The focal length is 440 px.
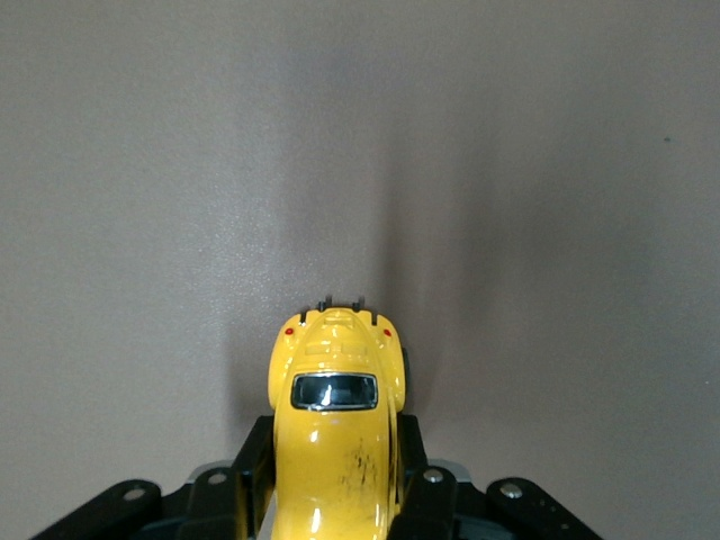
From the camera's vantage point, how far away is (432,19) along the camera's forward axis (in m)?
0.14

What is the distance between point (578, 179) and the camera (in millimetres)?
144

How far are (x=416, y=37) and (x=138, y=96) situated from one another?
0.09 meters

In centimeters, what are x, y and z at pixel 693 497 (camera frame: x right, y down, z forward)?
(12.4, 8.4, 16.3)

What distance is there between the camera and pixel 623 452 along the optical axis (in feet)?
0.53

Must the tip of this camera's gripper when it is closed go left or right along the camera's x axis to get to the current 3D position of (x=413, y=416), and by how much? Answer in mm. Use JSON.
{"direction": "right", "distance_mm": 28}

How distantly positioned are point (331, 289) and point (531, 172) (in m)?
0.08

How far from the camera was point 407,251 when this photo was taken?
148mm

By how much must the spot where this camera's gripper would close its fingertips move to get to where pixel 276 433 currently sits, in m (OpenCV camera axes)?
(-0.017, -0.012, -0.027)

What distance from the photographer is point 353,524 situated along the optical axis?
12.8 centimetres

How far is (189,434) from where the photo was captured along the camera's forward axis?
158 mm

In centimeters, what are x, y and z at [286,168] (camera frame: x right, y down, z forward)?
(-2.5, -3.5, 14.3)

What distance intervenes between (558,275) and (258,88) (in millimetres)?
118

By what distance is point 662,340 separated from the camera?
0.15m

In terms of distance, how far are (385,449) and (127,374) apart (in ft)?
0.31

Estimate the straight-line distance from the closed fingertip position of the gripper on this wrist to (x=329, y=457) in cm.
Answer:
3.5

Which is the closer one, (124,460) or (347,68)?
(347,68)

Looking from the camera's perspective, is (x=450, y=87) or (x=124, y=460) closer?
(x=450, y=87)

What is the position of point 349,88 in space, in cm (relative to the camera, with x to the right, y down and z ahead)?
(-0.5, -6.0, 14.0)

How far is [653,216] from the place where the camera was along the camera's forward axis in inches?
5.75

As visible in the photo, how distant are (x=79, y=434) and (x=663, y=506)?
21.9 centimetres

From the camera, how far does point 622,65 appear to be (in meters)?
0.14

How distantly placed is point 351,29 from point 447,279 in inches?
3.41
